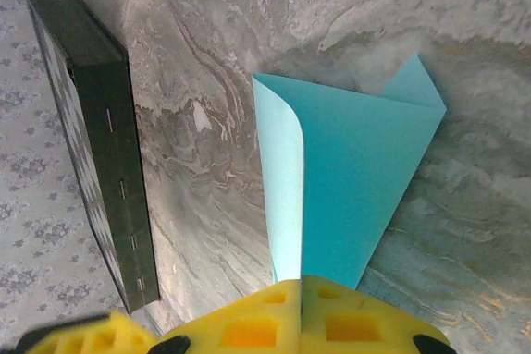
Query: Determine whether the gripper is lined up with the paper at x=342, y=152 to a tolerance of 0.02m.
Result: no
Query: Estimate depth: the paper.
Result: 0.105m
